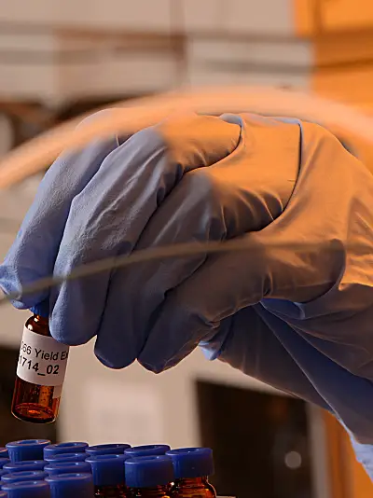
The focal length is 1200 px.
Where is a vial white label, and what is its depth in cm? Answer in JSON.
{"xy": [42, 359], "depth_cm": 30.6}
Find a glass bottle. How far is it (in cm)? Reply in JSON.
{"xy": [39, 373], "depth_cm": 30.4}
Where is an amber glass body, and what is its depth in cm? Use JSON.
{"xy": [35, 394], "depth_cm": 30.7}
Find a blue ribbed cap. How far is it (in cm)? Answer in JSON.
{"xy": [148, 471], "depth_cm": 29.4}
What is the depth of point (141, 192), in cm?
30.1
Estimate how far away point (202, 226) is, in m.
0.298
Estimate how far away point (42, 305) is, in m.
0.315
